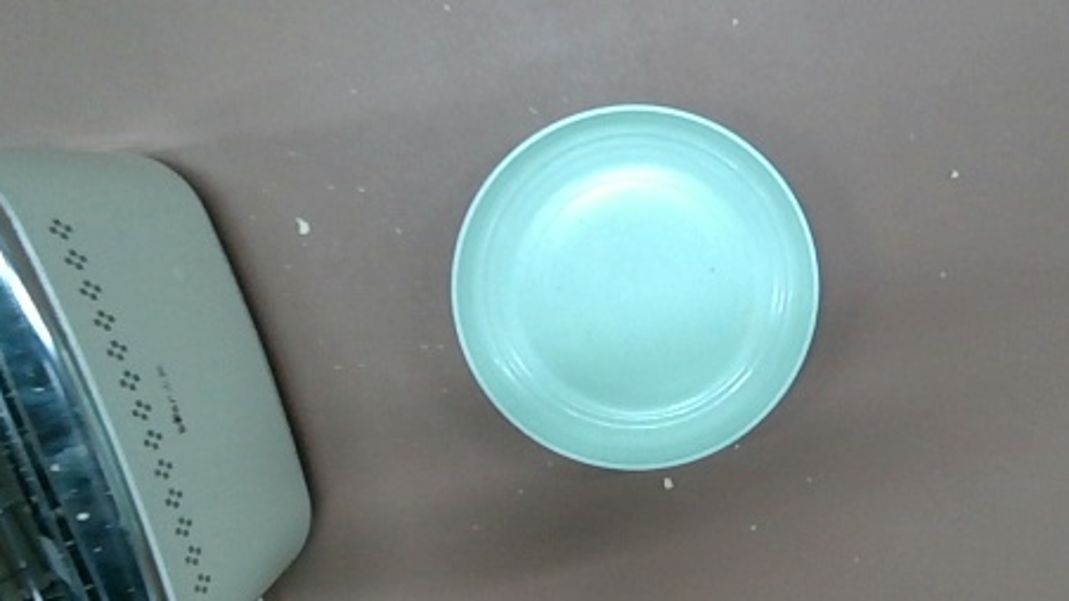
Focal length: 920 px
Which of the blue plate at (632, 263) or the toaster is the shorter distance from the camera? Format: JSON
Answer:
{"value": "toaster"}
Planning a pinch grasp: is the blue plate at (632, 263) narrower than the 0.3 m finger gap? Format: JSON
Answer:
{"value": true}
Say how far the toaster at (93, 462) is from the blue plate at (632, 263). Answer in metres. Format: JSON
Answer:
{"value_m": 0.275}
